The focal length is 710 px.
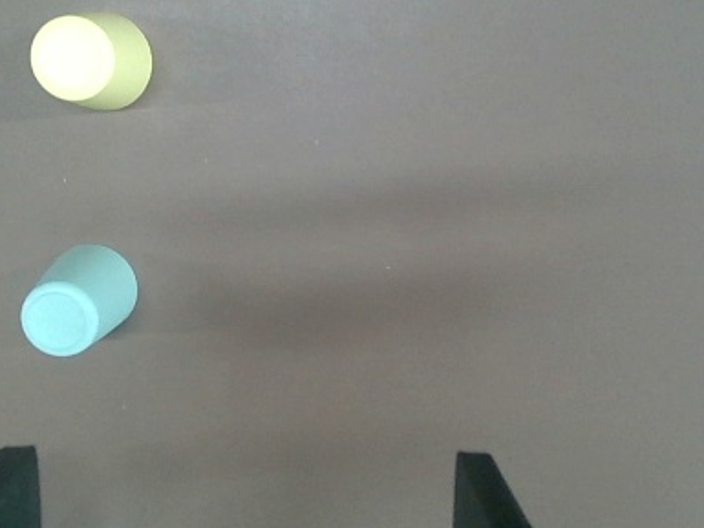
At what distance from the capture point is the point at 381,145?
562 mm

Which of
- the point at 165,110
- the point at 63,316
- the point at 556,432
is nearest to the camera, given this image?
the point at 63,316

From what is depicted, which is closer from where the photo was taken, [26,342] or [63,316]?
[63,316]

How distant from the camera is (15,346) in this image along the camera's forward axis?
58.5 centimetres

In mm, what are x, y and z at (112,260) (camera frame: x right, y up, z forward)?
(-192, 3, 556)

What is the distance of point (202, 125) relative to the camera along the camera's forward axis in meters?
0.55

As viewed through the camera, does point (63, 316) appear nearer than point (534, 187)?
Yes

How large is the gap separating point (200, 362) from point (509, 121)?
0.32 m

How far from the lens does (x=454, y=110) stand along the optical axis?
55.8cm

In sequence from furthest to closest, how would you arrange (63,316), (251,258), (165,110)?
(251,258)
(165,110)
(63,316)

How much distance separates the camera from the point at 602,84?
561mm

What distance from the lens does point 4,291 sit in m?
0.57

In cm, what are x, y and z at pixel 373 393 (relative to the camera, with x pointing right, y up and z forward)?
(1.7, -10.9, 61.4)

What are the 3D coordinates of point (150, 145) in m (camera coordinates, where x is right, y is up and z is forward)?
(-0.161, 0.095, 0.550)

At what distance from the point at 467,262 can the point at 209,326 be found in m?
0.22

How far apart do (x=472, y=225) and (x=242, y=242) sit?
188 millimetres

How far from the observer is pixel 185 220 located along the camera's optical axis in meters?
0.57

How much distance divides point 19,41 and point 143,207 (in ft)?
0.53

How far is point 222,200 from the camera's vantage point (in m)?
0.56

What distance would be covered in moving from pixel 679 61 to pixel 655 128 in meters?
0.06

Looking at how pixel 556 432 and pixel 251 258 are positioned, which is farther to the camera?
pixel 556 432

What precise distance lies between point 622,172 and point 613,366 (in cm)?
16.5

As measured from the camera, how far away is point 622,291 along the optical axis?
1.984 feet
